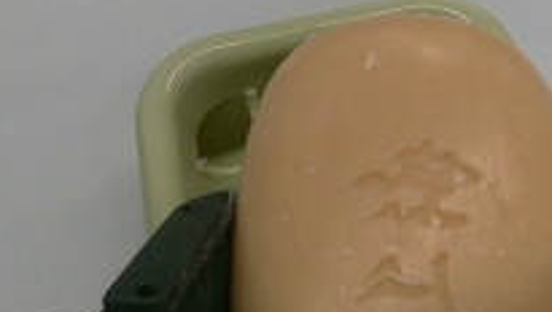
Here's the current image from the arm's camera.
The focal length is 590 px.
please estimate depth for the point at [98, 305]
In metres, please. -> 0.142 m
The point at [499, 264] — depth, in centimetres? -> 7.2 cm
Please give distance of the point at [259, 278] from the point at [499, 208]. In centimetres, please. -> 3.4 cm
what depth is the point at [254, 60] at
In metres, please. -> 0.135 m
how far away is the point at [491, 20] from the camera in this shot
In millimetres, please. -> 128 mm
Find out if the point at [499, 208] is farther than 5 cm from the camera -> yes
